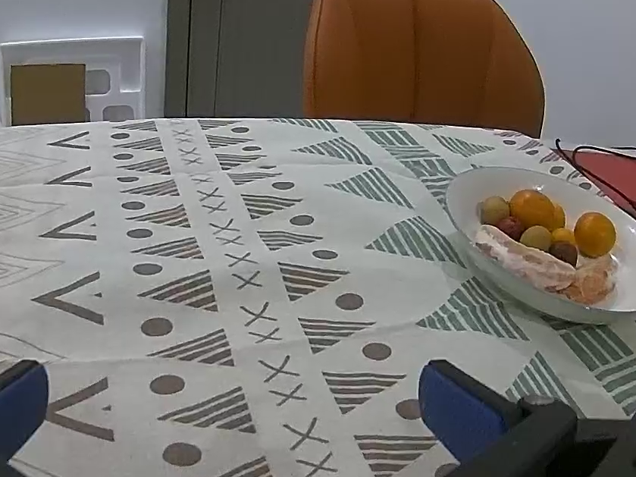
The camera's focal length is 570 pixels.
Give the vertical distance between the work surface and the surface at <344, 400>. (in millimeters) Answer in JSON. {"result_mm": 0}
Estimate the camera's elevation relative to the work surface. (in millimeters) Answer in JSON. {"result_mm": 226}
